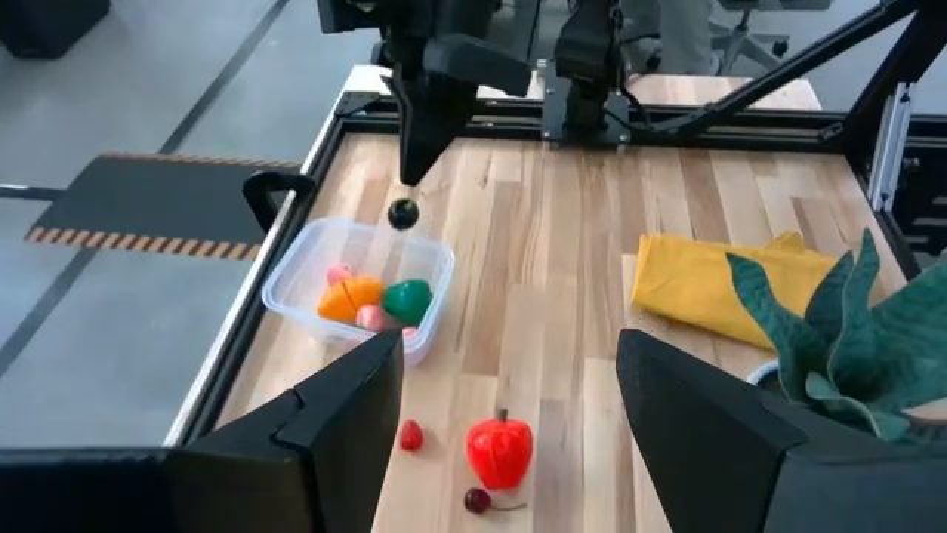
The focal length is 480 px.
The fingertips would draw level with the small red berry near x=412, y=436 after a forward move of 0.269 meters.
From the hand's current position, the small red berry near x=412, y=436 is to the left.
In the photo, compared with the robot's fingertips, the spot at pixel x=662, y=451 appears lower.
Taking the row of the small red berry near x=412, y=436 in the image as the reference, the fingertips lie above it.
